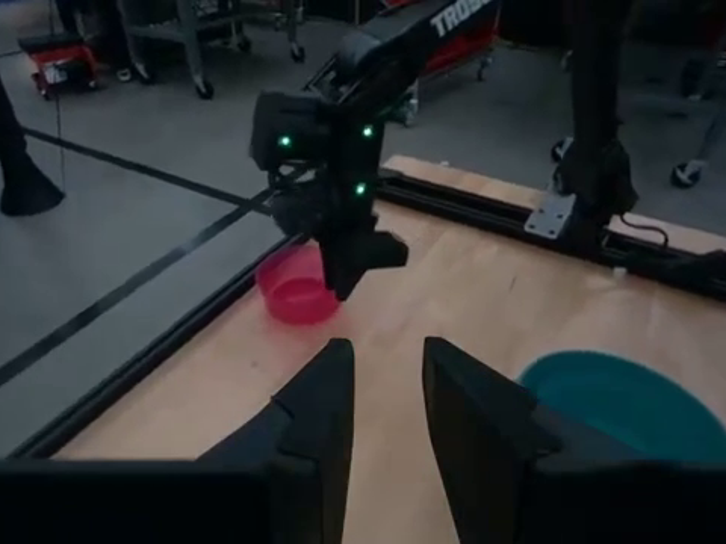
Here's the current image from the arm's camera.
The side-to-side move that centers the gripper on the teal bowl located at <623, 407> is 21.1 centimetres right.
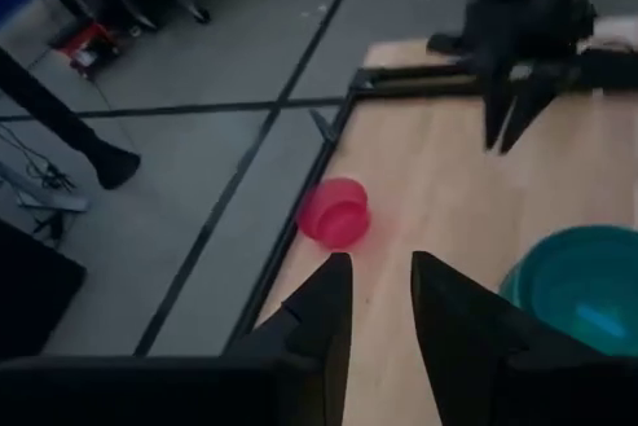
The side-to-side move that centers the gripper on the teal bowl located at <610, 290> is 24.0 centimetres right.
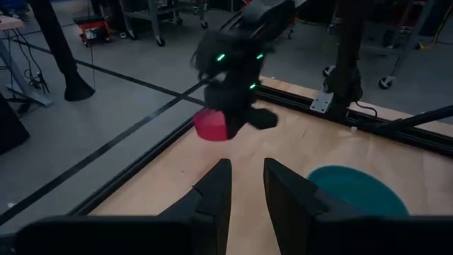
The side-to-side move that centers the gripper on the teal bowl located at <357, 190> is 21.1 centimetres right.
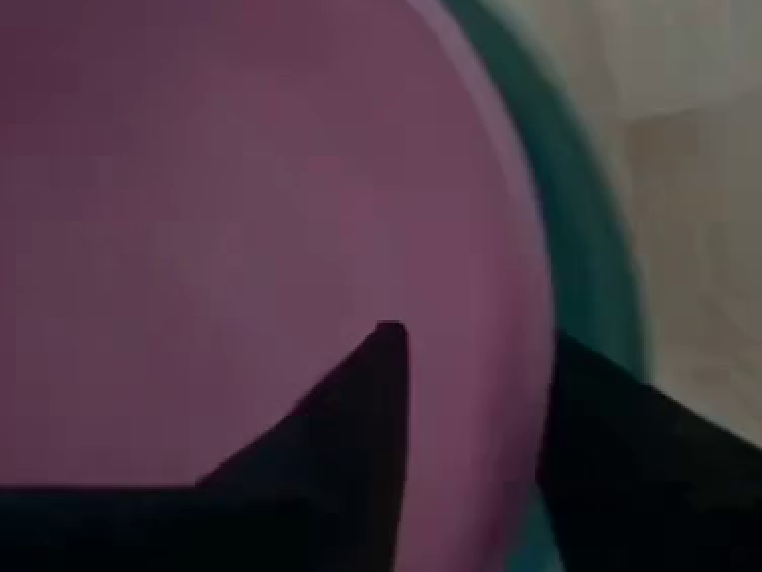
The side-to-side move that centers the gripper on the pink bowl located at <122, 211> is 7.4 centimetres left.
